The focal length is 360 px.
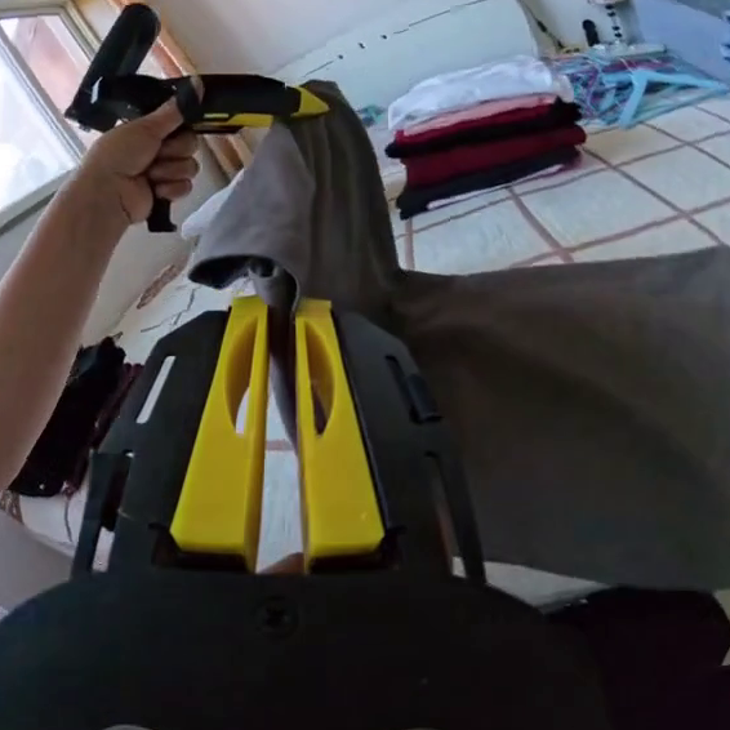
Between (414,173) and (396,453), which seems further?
(414,173)

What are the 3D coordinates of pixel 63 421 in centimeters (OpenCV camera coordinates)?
(-50.4, 10.4, 46.6)

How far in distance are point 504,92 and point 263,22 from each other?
1.979 metres

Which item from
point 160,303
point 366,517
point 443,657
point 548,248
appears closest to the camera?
point 443,657

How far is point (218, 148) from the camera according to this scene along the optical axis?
5.499ft

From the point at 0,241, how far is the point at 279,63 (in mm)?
1807

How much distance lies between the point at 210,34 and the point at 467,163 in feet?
6.937

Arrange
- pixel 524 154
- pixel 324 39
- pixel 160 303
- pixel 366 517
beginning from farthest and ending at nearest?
1. pixel 324 39
2. pixel 160 303
3. pixel 524 154
4. pixel 366 517

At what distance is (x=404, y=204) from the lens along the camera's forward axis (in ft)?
1.968

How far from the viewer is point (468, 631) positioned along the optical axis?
4.8cm

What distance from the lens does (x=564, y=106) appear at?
16.82 inches

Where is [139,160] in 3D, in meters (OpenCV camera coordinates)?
(-0.140, -0.134, 0.178)

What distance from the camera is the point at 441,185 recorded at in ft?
1.858

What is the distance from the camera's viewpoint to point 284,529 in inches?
11.40

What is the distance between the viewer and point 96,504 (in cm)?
5.5

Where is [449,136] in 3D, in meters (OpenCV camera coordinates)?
(0.149, -0.354, 0.504)

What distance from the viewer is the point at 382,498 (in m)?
0.070

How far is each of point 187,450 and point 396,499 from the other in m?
0.044

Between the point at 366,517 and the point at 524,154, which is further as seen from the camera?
the point at 524,154

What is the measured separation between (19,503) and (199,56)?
2436 mm

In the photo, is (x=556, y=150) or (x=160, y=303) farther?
(x=160, y=303)

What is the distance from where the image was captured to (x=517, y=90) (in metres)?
0.421

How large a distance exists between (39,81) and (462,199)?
187.6 cm
